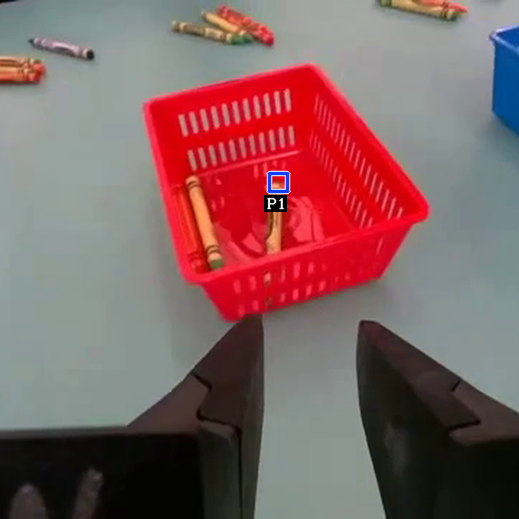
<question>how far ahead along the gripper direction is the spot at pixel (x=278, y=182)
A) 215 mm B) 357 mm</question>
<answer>A</answer>
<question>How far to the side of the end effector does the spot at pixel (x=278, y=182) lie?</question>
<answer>5 mm to the left</answer>
